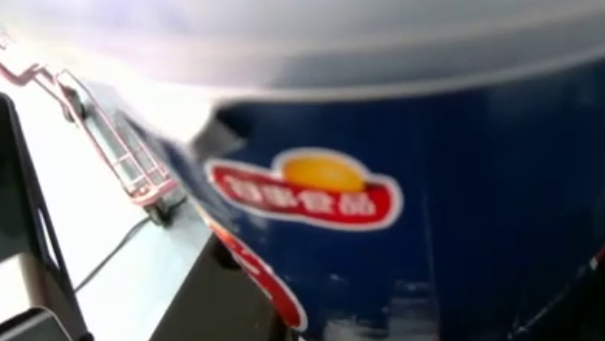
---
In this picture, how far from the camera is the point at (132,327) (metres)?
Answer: 1.22
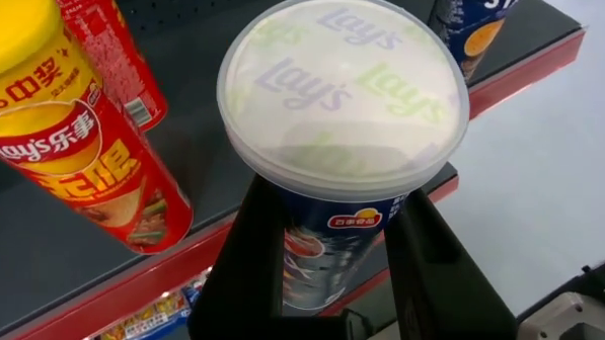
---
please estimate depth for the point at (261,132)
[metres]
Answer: 0.08
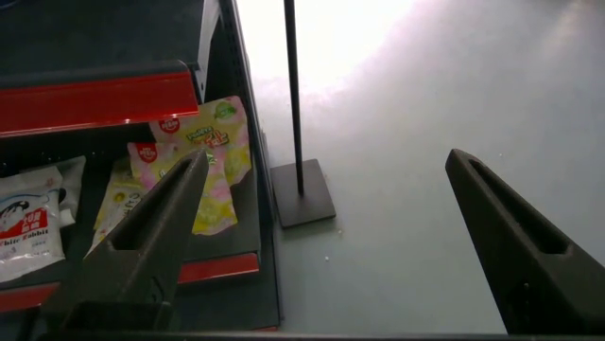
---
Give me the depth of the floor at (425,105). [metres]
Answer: 1.42
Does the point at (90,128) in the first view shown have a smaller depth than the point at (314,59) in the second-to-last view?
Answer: Nope
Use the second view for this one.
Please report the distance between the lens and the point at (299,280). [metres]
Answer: 0.13
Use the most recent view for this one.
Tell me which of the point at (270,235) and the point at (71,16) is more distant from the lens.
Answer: point at (270,235)
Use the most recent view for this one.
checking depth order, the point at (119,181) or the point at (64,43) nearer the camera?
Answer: point at (64,43)
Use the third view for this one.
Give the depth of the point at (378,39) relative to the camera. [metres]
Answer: 1.68
